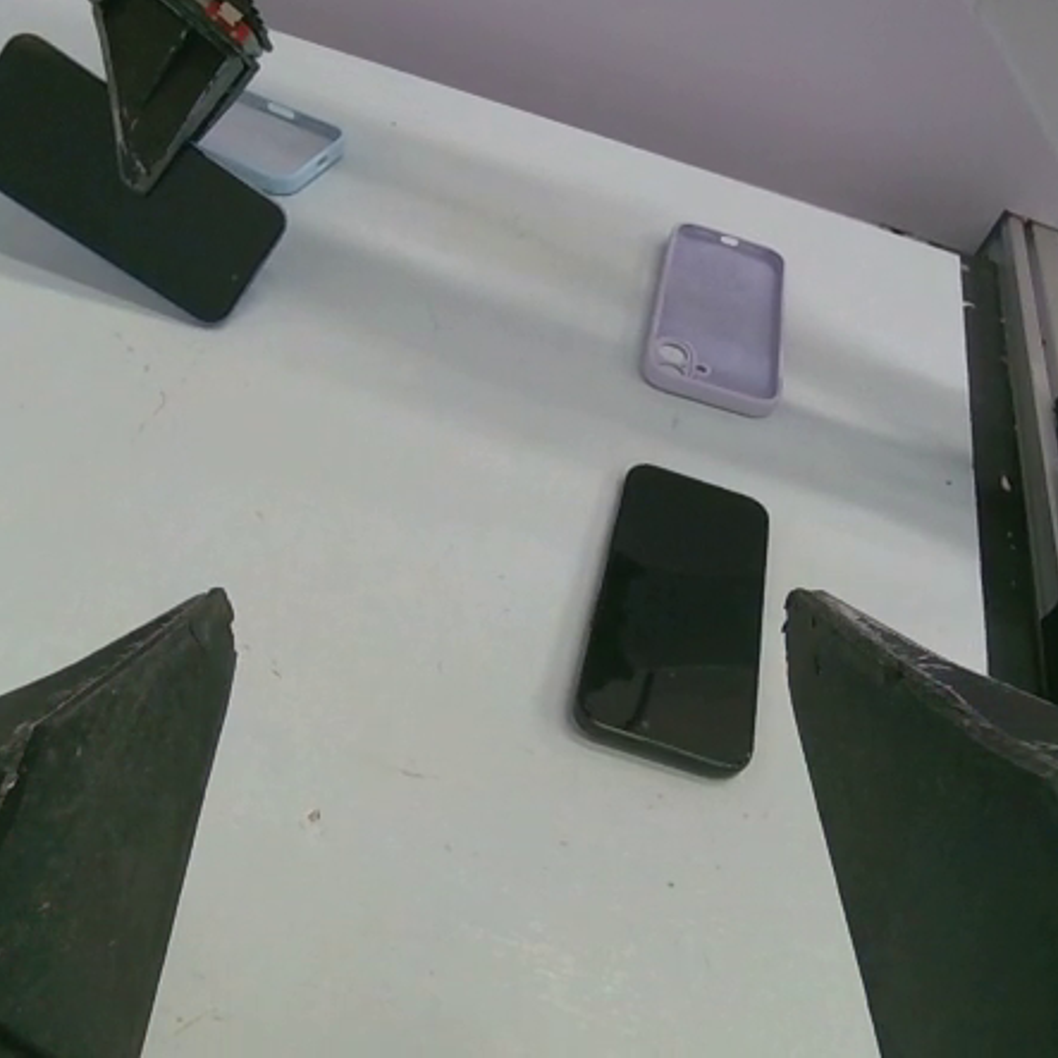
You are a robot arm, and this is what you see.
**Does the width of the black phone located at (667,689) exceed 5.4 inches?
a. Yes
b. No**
b

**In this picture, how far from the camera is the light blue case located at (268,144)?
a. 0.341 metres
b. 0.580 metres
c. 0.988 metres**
b

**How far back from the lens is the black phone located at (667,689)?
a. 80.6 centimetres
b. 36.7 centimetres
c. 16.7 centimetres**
b

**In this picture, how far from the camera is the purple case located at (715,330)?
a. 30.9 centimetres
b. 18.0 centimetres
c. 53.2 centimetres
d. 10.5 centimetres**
c

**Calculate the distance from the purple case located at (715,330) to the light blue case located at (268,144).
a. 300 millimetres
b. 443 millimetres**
a

